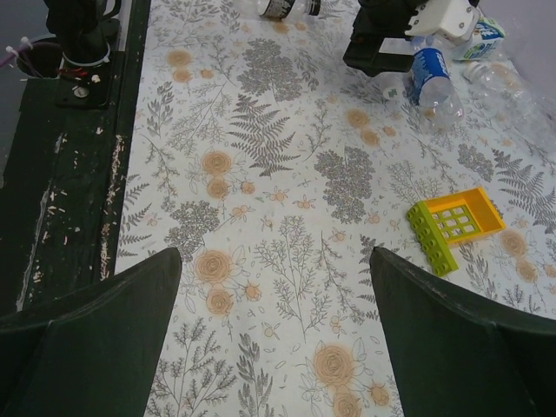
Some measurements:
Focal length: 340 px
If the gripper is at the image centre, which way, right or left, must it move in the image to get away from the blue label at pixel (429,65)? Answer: Left.
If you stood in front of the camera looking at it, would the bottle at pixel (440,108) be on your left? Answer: Yes.
